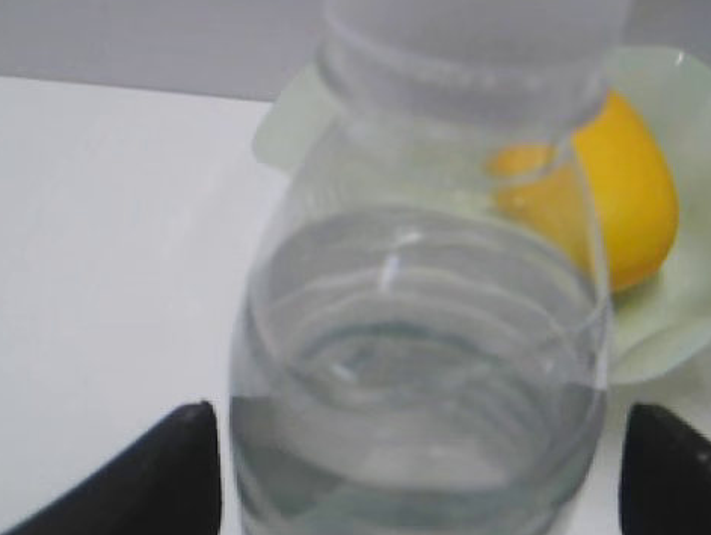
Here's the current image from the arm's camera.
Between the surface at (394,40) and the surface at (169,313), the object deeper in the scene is the surface at (394,40).
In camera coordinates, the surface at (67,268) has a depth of twenty-eight centimetres.
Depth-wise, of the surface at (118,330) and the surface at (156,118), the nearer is the surface at (118,330).
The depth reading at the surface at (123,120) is thirty-six centimetres.
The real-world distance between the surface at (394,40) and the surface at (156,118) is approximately thirteen centimetres.
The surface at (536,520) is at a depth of twenty centimetres.
